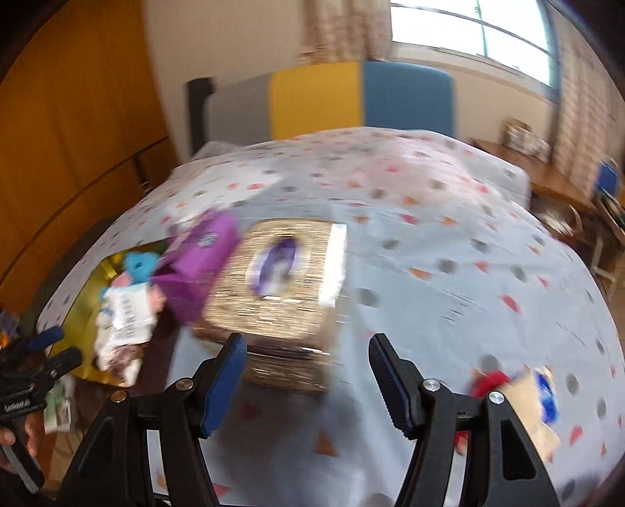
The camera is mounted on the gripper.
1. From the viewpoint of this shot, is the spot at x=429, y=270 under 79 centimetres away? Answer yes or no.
Yes
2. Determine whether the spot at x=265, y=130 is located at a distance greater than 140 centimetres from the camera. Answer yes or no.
No
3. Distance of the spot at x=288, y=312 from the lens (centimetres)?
Roughly 18.0 centimetres
